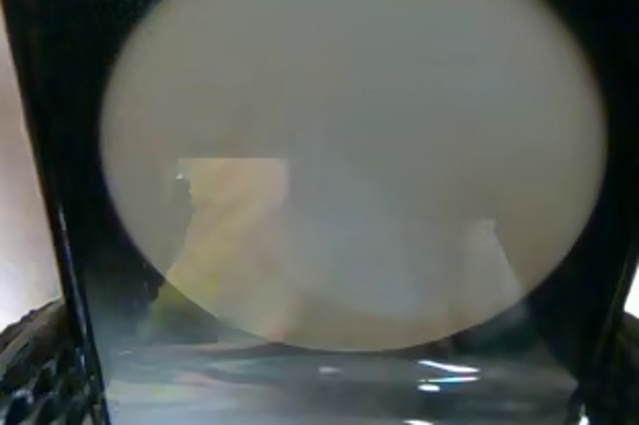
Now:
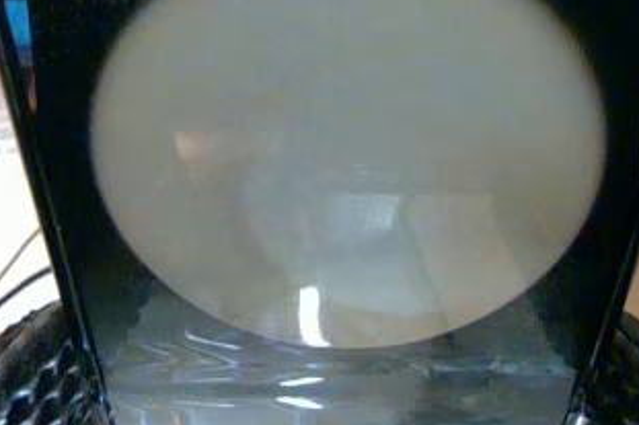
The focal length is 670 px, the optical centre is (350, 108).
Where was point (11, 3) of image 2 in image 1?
moved
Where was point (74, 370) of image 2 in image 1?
on the gripper
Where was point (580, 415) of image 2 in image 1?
moved
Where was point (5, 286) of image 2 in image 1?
hidden
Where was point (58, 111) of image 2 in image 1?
on the gripper
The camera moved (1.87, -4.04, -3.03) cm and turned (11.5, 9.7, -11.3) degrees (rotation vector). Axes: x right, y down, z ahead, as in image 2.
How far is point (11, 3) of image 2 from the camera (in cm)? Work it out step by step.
In image 1: it moved, so can't triangulate
Estimated depth ≈ 6.8 cm
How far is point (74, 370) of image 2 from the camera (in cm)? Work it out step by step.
In image 1: it moves with the camera, so can't triangulate
Estimated depth ≈ 8.7 cm
